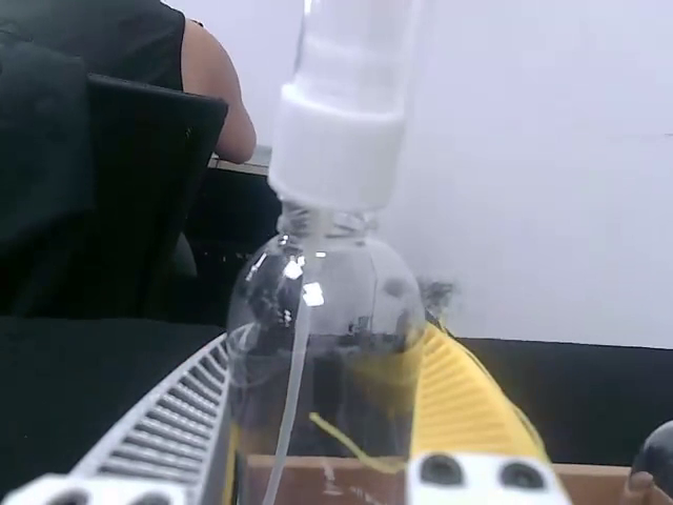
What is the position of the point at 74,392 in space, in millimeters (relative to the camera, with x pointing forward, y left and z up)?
(247, 128, -76)

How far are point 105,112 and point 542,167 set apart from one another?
0.733 meters

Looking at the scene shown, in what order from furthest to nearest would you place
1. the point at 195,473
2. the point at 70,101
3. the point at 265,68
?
1. the point at 265,68
2. the point at 70,101
3. the point at 195,473

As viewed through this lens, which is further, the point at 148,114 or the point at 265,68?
the point at 265,68

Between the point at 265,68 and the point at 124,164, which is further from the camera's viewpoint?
the point at 265,68

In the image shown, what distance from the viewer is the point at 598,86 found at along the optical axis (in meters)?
0.783

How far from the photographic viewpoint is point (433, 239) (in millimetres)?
1126

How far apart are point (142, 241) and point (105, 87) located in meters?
0.177

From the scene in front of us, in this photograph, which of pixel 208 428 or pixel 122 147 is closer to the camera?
pixel 208 428

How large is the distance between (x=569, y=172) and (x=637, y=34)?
226 mm

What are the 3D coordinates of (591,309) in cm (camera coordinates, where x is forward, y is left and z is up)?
(77.3, -42.9, -10.4)

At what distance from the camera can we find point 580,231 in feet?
2.608

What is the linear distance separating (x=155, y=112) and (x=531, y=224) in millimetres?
688

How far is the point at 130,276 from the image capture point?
0.566m

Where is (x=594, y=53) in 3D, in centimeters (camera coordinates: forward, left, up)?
(79.3, -44.7, 31.7)

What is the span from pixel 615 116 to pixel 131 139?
0.710m

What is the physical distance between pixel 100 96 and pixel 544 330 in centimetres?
77.6

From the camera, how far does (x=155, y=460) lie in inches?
3.19

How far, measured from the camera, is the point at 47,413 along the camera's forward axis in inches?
9.03

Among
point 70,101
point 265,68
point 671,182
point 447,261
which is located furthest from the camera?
point 265,68

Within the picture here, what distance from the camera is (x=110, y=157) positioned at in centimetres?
48.5

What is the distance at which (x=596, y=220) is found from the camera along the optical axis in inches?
30.40

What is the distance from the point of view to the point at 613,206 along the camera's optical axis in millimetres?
747
